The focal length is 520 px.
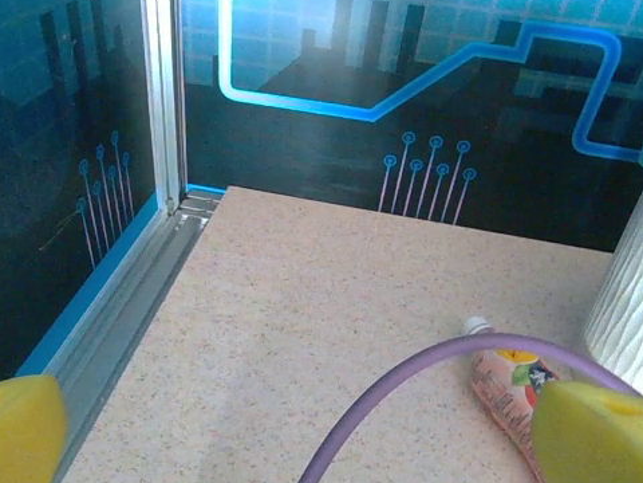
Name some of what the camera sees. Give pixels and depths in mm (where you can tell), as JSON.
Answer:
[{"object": "pink plastic bottle", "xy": [505, 379], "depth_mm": 494}, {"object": "purple cable", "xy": [397, 376]}]

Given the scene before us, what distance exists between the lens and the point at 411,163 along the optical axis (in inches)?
28.95

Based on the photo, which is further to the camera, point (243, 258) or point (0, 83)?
point (243, 258)

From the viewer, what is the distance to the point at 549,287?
69.2 cm

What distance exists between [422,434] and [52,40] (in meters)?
0.505

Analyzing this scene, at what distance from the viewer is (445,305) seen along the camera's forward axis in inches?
25.34

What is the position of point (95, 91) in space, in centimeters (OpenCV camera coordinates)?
(-25.0, -16.5, 55.4)

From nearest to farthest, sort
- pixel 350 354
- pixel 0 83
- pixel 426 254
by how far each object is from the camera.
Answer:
pixel 0 83 → pixel 350 354 → pixel 426 254

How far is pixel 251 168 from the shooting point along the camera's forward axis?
2.549 feet

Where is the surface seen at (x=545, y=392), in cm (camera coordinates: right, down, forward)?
(3.8, 2.6, 9.3)

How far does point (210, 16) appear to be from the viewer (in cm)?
65.1

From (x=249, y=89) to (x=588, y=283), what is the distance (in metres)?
0.521

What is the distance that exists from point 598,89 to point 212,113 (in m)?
0.501

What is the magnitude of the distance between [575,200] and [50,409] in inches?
30.00

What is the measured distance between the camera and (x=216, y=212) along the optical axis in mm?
736

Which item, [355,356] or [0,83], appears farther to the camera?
[355,356]

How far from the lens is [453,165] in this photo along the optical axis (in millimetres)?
728

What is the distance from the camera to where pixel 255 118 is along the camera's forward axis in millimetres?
728
